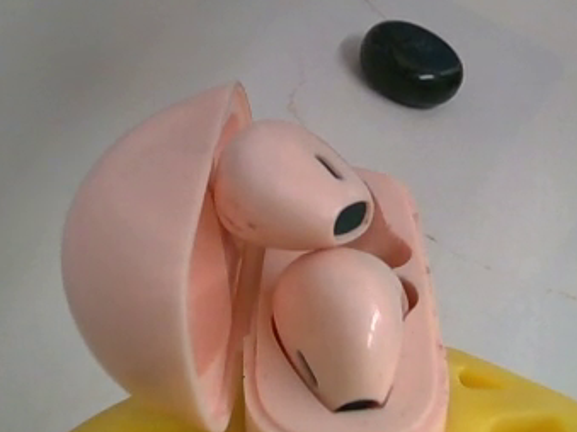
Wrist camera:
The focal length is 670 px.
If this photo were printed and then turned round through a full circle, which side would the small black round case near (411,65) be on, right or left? right
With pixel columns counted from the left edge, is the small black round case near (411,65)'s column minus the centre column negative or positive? positive
